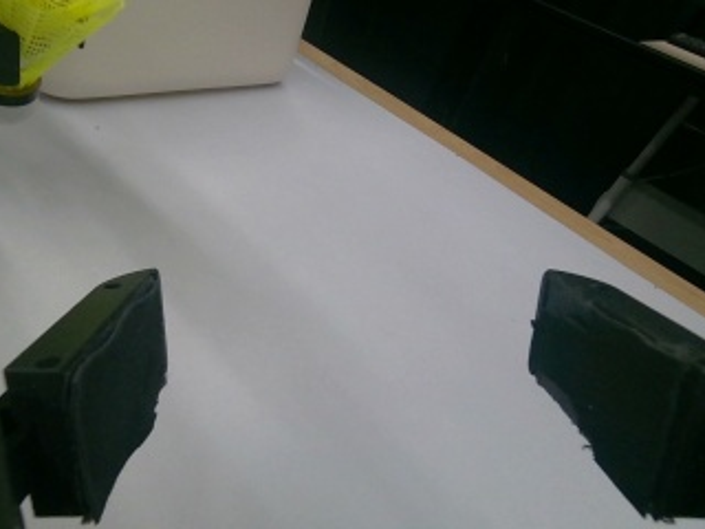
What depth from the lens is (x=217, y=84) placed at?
0.40 meters

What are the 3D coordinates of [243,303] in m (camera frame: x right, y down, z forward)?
(-0.055, 0.019, 0.236)

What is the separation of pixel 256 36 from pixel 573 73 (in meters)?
1.42

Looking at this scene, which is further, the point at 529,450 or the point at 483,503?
the point at 529,450

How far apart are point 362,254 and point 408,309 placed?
4.8cm

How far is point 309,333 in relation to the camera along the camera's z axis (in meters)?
0.24

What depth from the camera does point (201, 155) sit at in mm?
324

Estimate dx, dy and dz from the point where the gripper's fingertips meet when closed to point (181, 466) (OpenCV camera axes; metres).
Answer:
(-0.060, 0.067, 0.055)

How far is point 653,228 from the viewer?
1.57m

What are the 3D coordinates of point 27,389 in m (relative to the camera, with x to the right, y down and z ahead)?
(-0.041, 0.016, 0.057)

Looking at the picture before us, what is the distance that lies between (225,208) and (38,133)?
128 mm

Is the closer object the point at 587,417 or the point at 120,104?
the point at 587,417

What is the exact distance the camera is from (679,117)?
4.619 ft

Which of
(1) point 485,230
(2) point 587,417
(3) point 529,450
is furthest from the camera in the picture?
(1) point 485,230

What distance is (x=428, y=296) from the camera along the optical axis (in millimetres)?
292

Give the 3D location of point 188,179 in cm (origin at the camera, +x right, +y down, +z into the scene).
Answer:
(-10.5, -5.4, 29.9)

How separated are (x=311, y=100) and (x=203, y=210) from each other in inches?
8.77

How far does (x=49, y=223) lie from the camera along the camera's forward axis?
231mm

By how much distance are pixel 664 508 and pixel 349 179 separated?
31.4 cm

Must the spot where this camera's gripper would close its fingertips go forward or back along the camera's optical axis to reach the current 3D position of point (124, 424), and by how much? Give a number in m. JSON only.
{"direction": "back", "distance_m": 0.040}

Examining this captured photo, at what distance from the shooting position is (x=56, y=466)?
0.198ft

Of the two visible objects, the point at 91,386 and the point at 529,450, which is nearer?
the point at 91,386

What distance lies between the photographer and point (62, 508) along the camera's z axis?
62mm

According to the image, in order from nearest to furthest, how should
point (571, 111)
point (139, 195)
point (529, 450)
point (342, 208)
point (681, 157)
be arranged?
point (529, 450)
point (139, 195)
point (342, 208)
point (681, 157)
point (571, 111)

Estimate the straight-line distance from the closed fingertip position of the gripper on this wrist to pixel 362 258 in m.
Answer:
0.19

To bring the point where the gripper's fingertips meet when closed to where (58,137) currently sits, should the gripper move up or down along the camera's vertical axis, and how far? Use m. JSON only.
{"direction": "up", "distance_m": 0.087}

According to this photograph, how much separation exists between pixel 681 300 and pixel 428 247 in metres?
0.25
